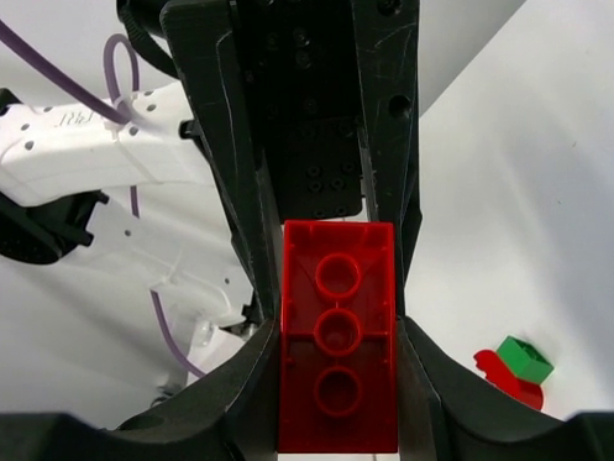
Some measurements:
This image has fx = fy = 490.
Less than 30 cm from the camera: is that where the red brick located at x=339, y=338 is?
Yes.
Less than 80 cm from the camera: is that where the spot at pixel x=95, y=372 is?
No.
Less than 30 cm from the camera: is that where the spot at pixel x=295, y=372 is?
Yes.
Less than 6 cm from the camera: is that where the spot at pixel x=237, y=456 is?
No.
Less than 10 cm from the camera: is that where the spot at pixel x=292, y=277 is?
No.
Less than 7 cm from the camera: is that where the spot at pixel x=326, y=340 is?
No.
